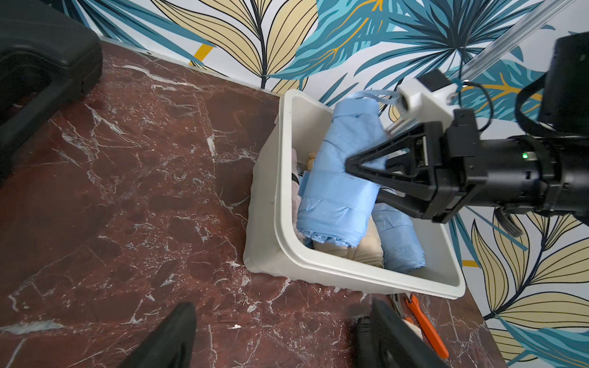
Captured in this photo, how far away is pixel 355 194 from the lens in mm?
239

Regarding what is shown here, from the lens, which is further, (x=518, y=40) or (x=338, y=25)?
(x=518, y=40)

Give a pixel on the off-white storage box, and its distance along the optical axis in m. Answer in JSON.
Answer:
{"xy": [340, 273], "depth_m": 0.218}

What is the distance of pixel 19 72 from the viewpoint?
21.7cm

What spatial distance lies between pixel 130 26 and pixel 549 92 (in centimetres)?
53.5

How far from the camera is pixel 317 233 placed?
0.788 feet

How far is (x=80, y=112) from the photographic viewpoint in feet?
0.90

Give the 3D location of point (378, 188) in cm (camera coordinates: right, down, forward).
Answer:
(8.7, 0.4, 24.7)

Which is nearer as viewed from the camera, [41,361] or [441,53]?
[41,361]

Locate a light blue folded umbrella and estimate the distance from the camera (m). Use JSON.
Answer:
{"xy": [333, 192], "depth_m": 0.242}

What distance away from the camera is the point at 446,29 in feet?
1.86

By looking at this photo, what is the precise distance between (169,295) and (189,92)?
11.95 inches

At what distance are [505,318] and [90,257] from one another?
34.46 inches

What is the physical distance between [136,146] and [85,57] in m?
0.10

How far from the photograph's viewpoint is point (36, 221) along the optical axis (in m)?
0.21

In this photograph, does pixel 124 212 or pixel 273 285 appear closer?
pixel 124 212

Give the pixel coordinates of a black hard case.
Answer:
[6, 94]

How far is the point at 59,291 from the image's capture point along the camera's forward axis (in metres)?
0.20

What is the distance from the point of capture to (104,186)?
255mm

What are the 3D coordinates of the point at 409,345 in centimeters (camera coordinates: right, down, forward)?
(3.4, 4.5, 7.2)
